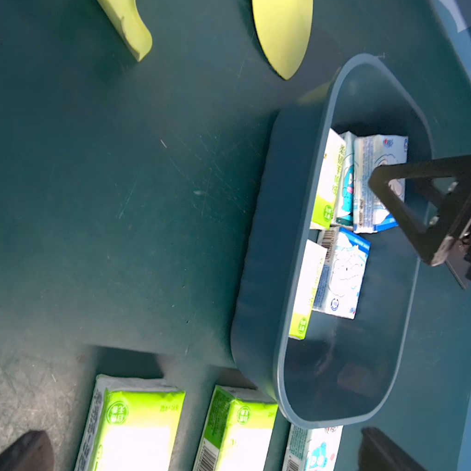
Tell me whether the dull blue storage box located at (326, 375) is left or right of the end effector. Right.
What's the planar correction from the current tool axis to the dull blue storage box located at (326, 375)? Right: 11 cm; down: 14 cm.
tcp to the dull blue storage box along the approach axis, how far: 15 cm.
